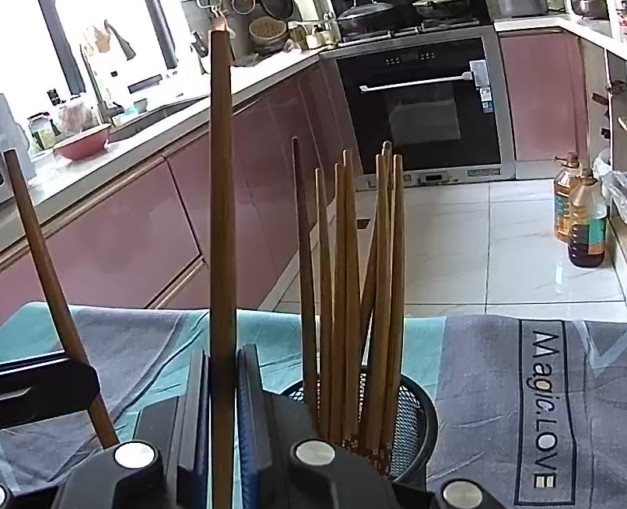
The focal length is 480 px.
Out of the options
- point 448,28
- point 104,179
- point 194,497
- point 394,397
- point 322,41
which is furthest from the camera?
point 322,41

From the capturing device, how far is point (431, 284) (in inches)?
65.04

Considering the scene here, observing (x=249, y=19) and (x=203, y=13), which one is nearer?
(x=203, y=13)

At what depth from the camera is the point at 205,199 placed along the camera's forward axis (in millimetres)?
1294

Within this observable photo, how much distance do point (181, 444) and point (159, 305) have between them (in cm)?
107.5

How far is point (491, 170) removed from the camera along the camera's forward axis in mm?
2192

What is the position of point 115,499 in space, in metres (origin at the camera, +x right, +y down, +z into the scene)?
(-0.029, 0.038, 0.062)

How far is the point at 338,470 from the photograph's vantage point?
7.5cm

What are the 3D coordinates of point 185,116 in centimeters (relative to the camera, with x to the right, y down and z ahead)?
(-34.0, -37.9, 123.0)

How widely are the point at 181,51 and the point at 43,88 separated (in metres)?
0.857

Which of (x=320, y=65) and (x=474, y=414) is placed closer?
(x=474, y=414)

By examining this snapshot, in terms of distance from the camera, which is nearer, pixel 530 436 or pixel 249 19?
pixel 530 436

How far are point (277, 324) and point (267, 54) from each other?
2376mm

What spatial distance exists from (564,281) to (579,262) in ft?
0.397

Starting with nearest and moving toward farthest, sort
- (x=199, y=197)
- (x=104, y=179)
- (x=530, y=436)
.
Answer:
(x=530, y=436) < (x=104, y=179) < (x=199, y=197)

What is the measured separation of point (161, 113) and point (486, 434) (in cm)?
161.5

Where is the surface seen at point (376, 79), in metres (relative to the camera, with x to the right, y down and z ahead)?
(0.321, -0.813, 2.139)

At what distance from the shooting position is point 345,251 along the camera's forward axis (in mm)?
226

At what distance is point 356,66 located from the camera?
2.135 metres

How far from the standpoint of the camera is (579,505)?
0.206 m

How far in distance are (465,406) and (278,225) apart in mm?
1489

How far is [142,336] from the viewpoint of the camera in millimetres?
435

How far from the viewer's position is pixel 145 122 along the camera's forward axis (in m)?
1.529
